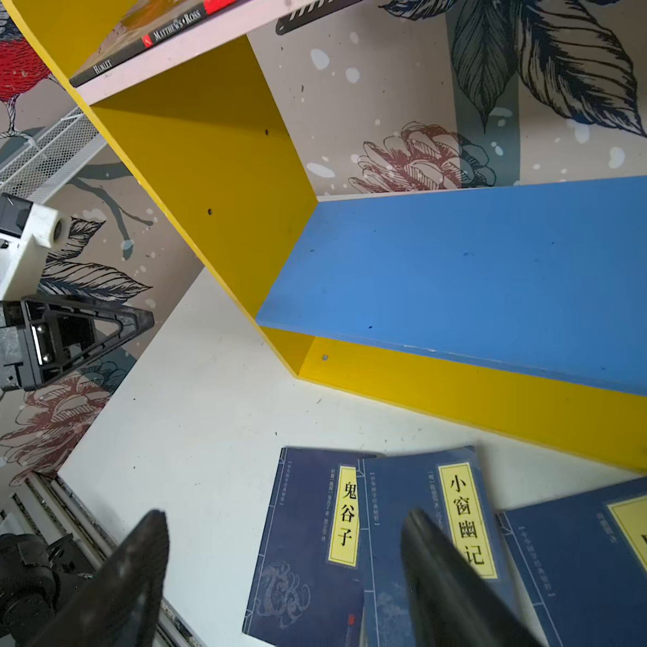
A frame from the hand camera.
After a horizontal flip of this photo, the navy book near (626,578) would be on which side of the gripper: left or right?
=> Left.
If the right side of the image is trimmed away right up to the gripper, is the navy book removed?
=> Yes.
